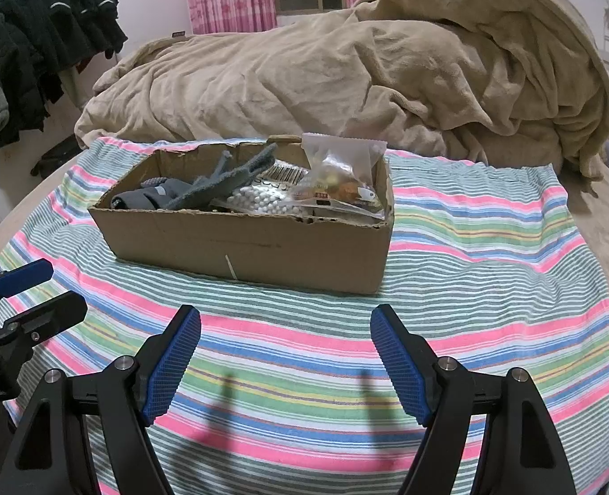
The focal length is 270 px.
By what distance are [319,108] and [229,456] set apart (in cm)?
38.7

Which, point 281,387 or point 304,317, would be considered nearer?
point 281,387

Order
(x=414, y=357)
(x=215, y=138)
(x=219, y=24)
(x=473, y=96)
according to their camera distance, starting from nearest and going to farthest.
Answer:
(x=414, y=357), (x=473, y=96), (x=215, y=138), (x=219, y=24)

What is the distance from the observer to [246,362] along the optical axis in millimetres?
166

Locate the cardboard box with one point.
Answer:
(245, 245)

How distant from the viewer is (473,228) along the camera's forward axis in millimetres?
259

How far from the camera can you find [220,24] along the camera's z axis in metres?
1.964

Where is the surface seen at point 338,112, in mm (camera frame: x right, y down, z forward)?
(48, -180, 333)

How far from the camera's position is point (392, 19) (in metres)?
0.340

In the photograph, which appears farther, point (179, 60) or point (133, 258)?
point (179, 60)

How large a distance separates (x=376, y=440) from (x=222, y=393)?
0.321 ft

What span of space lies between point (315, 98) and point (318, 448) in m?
0.384

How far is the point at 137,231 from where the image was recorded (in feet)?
0.632

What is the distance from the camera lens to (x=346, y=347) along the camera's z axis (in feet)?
0.573

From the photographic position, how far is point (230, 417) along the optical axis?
5.44 inches

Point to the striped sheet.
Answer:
(490, 254)

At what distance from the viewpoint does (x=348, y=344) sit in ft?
0.577

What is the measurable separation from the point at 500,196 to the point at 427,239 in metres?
0.139

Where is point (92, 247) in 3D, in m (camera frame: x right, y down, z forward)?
(-0.243, 0.004, 0.248)
